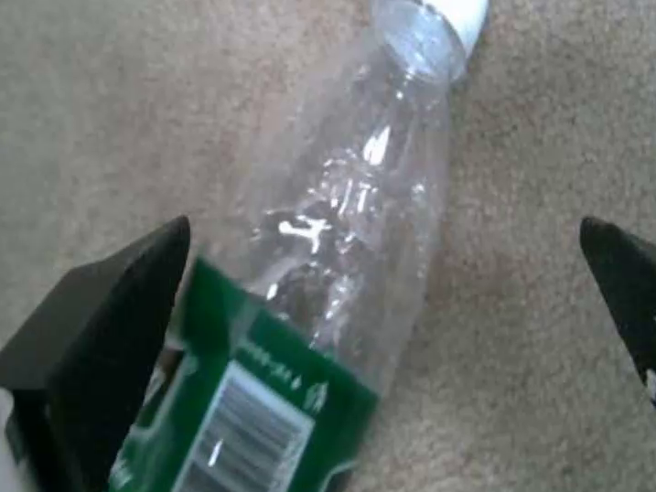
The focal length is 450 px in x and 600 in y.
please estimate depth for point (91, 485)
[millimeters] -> Around 80 mm
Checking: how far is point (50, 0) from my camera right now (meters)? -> Around 0.183 m
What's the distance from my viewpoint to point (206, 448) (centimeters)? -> Around 9.8 cm
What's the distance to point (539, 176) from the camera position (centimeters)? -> Around 14.7 cm
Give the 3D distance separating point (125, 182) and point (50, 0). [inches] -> Around 2.7 in
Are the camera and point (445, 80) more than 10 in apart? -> No
